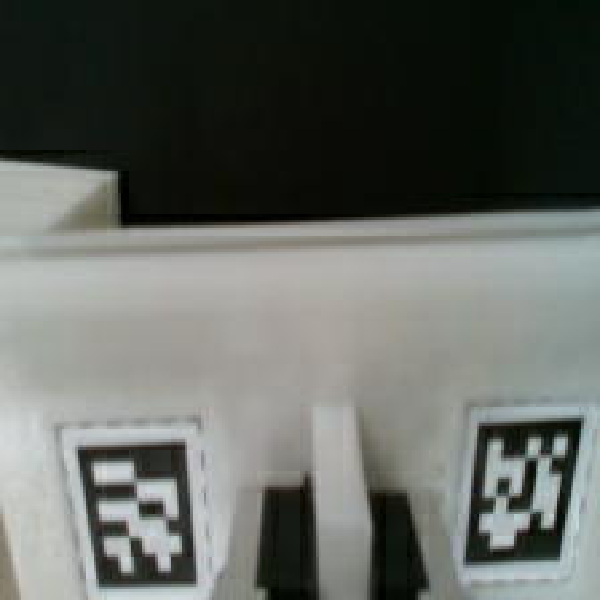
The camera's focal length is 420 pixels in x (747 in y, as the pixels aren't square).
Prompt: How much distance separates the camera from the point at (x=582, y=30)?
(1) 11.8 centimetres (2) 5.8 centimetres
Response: (1) 11.8 centimetres

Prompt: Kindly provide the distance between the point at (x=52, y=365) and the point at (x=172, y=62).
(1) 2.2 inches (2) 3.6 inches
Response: (1) 2.2 inches

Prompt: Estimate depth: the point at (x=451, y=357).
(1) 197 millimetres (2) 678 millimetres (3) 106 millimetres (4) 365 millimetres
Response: (3) 106 millimetres

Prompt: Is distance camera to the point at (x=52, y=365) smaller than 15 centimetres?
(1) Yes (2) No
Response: (1) Yes

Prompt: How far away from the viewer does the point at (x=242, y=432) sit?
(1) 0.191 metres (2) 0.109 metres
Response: (2) 0.109 metres

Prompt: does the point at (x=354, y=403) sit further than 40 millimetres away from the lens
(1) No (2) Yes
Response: (2) Yes

